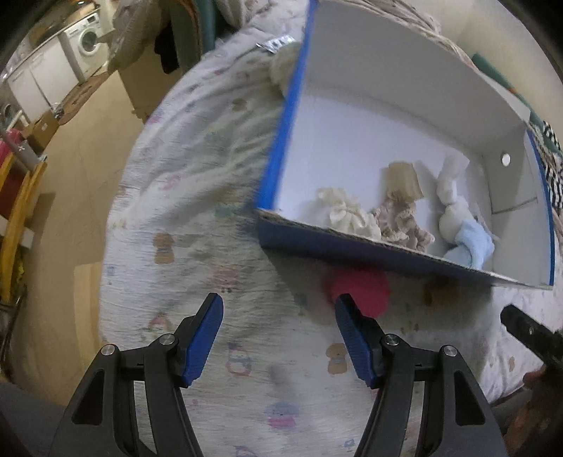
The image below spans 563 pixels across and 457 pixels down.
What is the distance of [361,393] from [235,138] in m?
0.28

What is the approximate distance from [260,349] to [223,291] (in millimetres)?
54

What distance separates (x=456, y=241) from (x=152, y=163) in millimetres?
335

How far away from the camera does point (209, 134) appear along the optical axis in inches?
8.49

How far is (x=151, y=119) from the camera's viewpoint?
0.22 metres

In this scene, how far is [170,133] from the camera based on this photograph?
0.668 ft

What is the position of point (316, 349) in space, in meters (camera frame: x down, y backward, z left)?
(0.088, -0.157, -0.030)

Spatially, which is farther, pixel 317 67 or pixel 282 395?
pixel 317 67

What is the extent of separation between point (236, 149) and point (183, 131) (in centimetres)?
6.9

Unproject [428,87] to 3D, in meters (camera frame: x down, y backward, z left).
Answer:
(-0.185, -0.167, -0.181)

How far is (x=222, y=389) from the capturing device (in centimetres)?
13.6

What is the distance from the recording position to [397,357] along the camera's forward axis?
6.1 centimetres

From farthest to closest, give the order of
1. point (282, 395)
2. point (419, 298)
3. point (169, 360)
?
point (419, 298), point (282, 395), point (169, 360)

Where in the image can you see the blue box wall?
(352, 246)

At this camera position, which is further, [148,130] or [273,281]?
[148,130]

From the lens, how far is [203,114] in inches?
8.54

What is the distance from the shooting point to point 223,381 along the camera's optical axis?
13.9 centimetres

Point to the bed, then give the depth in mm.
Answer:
(197, 197), 186 mm

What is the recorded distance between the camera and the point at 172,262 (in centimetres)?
16.8
